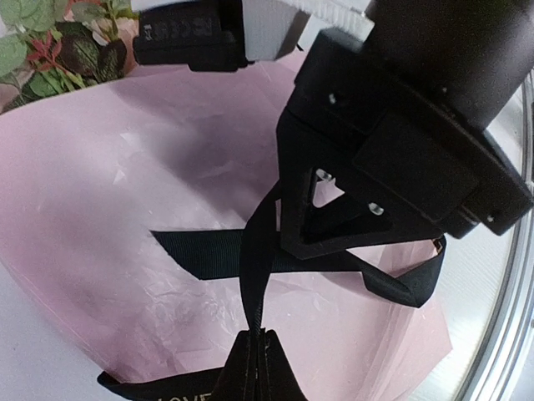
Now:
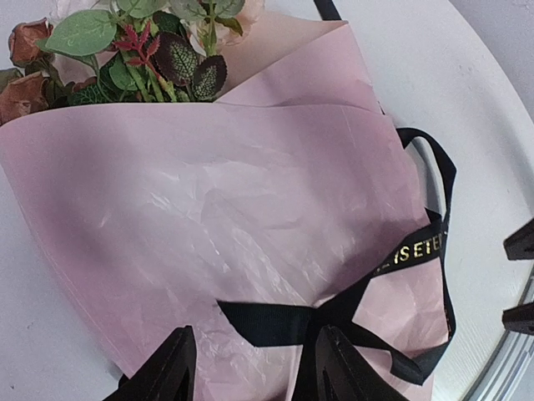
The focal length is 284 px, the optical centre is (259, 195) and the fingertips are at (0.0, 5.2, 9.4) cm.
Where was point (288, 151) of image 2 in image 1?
[205, 105]
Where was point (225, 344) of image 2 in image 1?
[181, 306]
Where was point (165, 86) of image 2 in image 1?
[74, 78]
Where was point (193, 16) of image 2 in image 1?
[95, 17]
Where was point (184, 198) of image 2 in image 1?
[109, 167]
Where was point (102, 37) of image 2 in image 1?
[15, 55]
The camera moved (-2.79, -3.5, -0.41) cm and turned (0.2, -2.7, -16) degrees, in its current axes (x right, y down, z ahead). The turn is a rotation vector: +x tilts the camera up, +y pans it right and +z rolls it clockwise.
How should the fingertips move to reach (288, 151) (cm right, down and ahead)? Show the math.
In image 1: (205, 105)
Lens distortion: too large to triangulate
Estimated depth ≈ 16.5 cm
Right of the camera = (x − centre x) × depth / focal length = (288 − 259) × 16.5 / 284 = 1.7 cm
Down from the camera = (y − centre y) × depth / focal length = (151 − 195) × 16.5 / 284 = -2.6 cm
Offset = (right, down, depth) − fingertips = (1.7, -2.6, 16.5) − (0.0, 5.2, 9.4) = (1.7, -7.8, 7.1) cm
Would the fingertips close on that exact spot? no
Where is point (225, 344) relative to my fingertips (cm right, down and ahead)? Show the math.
In image 1: (181, 306)
Lens distortion: too large to triangulate
Estimated depth ≈ 13.9 cm
Right of the camera ≈ -1.9 cm
Down from the camera ≈ 8.1 cm
Offset = (right, down, depth) − fingertips = (-1.9, 8.1, 13.9) − (0.0, 5.2, 9.4) = (-1.9, 2.9, 4.5) cm
Would the fingertips close on that exact spot? no
